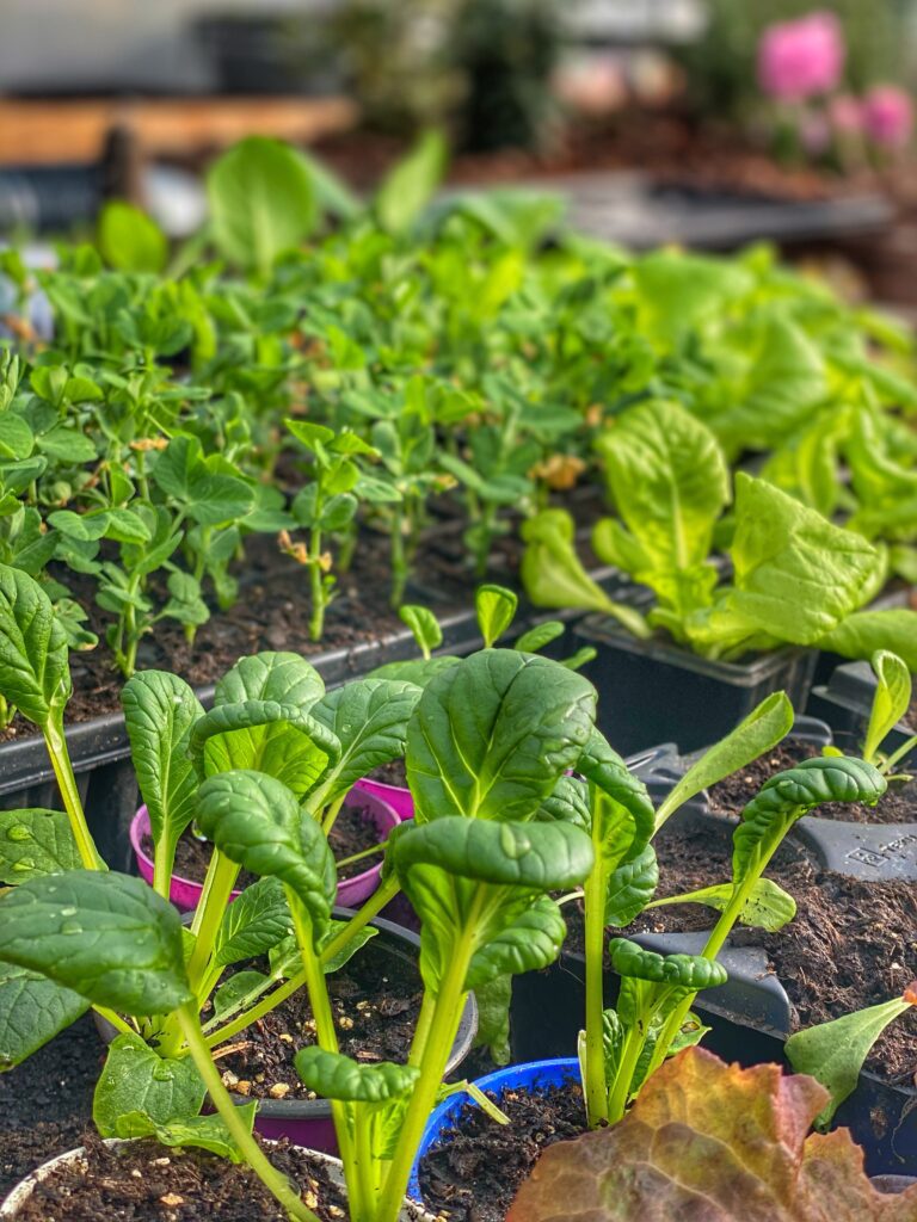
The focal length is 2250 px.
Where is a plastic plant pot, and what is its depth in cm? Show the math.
Pixel: (317, 1112)
Opposite edges: (254, 1123), (471, 995)
Span in pixels = √((471 − 254)² + (1123 − 995)²) = 252 px
Actual span ≈ 7.2 cm
Depth = focal length × actual span ÷ span in pixels = 2250 × 7.2 ÷ 252 = 64.3 cm
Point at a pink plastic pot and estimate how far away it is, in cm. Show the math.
Pixel: (346, 888)
Opposite edges: (141, 869), (400, 820)
Span in pixels = √((400 − 141)² + (869 − 820)²) = 264 px
Actual span ≈ 8.5 cm
Depth = focal length × actual span ÷ span in pixels = 2250 × 8.5 ÷ 264 = 72.4 cm
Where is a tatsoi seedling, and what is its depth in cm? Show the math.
Pixel: (638, 880)
Opposite edges: (590, 1122), (783, 697)
Span in pixels = √((783 − 590)² + (1122 − 697)²) = 467 px
Actual span ≈ 13.5 cm
Depth = focal length × actual span ÷ span in pixels = 2250 × 13.5 ÷ 467 = 65.0 cm
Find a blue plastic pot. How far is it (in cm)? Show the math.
Pixel: (496, 1086)
Opposite edges: (407, 1185), (574, 1057)
Span in pixels = √((574 − 407)² + (1185 − 1057)²) = 210 px
Actual span ≈ 6.2 cm
Depth = focal length × actual span ÷ span in pixels = 2250 × 6.2 ÷ 210 = 66.4 cm
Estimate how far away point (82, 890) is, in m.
0.582
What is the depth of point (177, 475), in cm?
75.5
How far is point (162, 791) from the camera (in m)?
0.673
